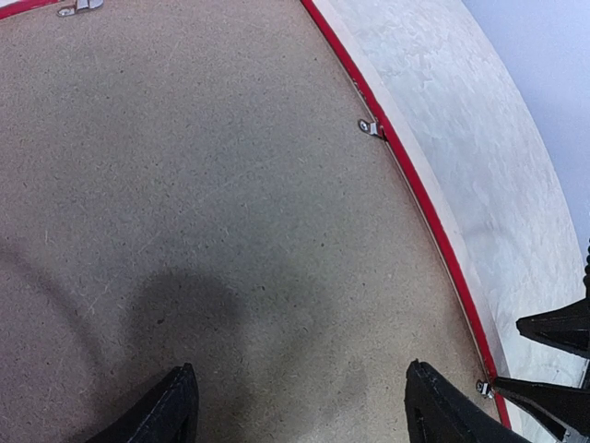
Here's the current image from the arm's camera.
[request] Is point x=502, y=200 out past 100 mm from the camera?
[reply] yes
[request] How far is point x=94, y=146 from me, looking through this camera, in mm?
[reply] Somewhere near 99 mm.
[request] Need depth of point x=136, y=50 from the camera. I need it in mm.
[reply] Approximately 114 mm.
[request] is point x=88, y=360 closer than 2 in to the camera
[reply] no
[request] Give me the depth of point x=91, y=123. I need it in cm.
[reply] I'd estimate 9.9 cm.
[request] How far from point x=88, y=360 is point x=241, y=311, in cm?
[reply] About 5.6 cm, straight-line.
